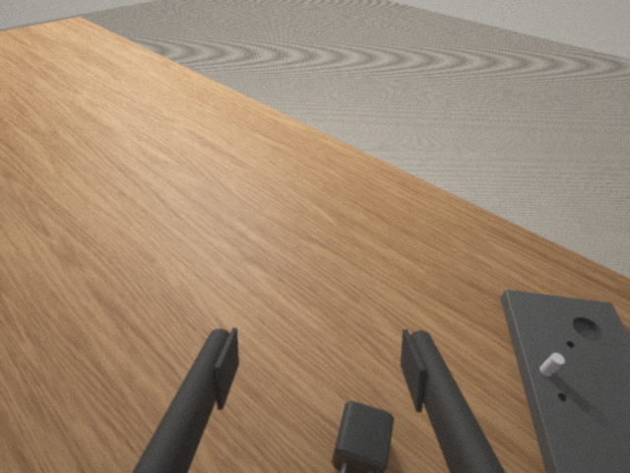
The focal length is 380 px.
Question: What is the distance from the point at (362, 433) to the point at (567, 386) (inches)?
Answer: 5.1 inches.

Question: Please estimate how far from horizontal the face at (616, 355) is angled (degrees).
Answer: 0 degrees.

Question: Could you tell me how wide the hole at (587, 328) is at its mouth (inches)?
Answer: 0.7 inches.

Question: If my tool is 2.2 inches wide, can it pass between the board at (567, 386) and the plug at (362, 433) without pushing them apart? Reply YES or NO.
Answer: YES.

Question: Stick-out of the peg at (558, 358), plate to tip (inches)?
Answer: 0.6 inches.

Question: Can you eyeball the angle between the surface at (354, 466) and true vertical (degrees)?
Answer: 0 degrees.

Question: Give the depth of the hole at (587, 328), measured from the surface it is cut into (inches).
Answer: 0.2 inches.

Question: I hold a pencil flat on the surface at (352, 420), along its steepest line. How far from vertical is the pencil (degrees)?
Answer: 87 degrees.

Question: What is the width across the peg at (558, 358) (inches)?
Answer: 0.3 inches.

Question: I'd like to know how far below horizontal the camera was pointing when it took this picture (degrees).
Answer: 44 degrees.

